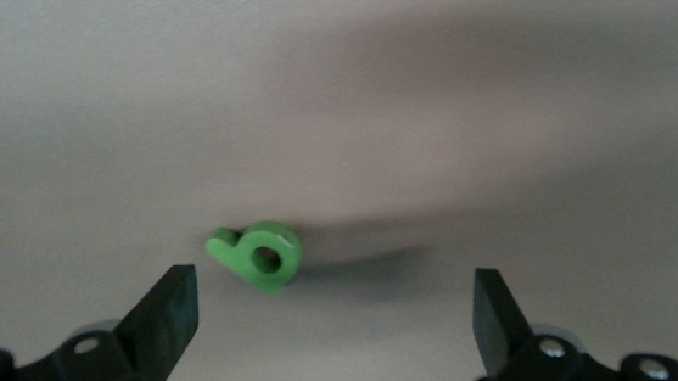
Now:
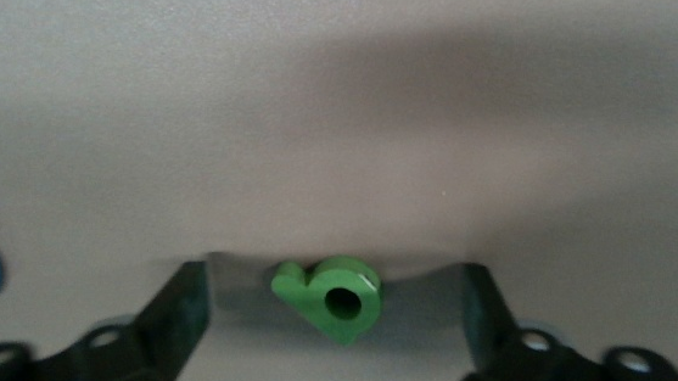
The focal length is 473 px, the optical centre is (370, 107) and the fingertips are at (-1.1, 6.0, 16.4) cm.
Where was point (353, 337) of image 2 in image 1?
[278, 288]
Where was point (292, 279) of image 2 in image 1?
[222, 241]
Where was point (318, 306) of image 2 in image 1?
[244, 262]
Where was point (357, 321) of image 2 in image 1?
[278, 274]
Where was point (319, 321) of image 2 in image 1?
[246, 275]
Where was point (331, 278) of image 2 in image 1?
[254, 239]
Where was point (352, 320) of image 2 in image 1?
[274, 273]
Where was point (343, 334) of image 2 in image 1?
[268, 284]
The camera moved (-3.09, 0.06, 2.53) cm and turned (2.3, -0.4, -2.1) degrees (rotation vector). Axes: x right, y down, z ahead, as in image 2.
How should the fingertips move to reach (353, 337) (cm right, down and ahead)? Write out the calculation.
In image 1: (278, 288)
Lens distortion: small
Without the rotation = (278, 288) rotated by (-2.3, 0.4, 2.1) degrees = (273, 306)
Shift in x = 273 - 353 = -80 px
Pixels from centre = 273 - 370 = -97 px
Depth = (focal length × move right - pixels from centre × move ahead) / shift = (473 × (-3.09) - (-97) × 2.53) / (-80) = (-1461.57 - (-245.41)) / (-80) = -1216.16 / (-80) = 15.2 cm
Right of the camera = (x - centre x) × depth / focal length = (353 - 370) × 15.2 / 473 = -0.5 cm
Down from the camera = (y - centre y) × depth / focal length = (337 - 107) × 15.2 / 473 = 7.4 cm
Offset = (right, down, depth) - fingertips = (-0.5, 7.4, 15.2) - (-1.1, 6.0, 16.4) = (0.6, 1.4, -1.2) cm
Between the fingers? maybe
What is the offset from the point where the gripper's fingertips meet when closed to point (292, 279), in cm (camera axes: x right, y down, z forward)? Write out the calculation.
In image 1: (222, 241)
Lens distortion: small
Without the rotation = (222, 241) rotated by (-2.3, 0.4, 2.1) degrees = (219, 256)
Shift in x = 219 - 292 = -73 px
Pixels from centre = 219 - 370 = -151 px
Depth = (focal length × move right - pixels from centre × move ahead) / shift = (473 × (-3.09) - (-151) × 2.53) / (-73) = (-1461.57 - (-382.03)) / (-73) = -1079.54 / (-73) = 14.8 cm
Right of the camera = (x - centre x) × depth / focal length = (292 - 370) × 14.8 / 473 = -2.4 cm
Down from the camera = (y - centre y) × depth / focal length = (279 - 107) × 14.8 / 473 = 5.4 cm
Offset = (right, down, depth) - fingertips = (-2.4, 5.4, 14.8) - (-1.1, 6.0, 16.4) = (-1.3, -0.6, -1.6) cm
Between the fingers? yes
